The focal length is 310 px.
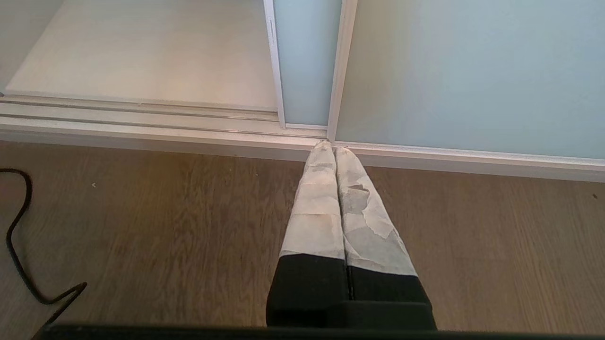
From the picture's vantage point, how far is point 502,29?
1.387 feet

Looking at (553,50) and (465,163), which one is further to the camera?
(465,163)

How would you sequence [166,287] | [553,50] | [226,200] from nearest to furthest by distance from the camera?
[553,50], [166,287], [226,200]

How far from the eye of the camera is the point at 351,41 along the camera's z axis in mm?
457

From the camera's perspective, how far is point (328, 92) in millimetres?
621

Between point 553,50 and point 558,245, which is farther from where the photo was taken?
point 558,245

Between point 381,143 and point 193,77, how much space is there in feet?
1.71

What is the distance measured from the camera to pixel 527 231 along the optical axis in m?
0.71

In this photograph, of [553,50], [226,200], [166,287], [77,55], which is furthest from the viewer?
[77,55]

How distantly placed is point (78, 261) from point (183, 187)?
274mm

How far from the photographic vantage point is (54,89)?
0.80 metres

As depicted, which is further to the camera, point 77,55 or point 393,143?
point 77,55

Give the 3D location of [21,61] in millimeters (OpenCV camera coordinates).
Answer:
(-769, -297, 826)

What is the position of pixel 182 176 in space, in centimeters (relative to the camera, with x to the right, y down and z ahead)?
(-30.6, 1.4, 76.7)

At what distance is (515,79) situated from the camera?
505 millimetres

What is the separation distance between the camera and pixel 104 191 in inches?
29.52

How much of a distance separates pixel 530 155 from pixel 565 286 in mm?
297

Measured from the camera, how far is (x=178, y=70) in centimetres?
82.2

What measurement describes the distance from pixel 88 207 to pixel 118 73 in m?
0.36

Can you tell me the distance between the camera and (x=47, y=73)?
81.7 cm

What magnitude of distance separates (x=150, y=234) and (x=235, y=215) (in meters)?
0.20

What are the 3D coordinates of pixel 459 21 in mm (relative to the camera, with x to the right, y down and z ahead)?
(214, -204, 415)

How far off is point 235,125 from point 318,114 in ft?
0.71
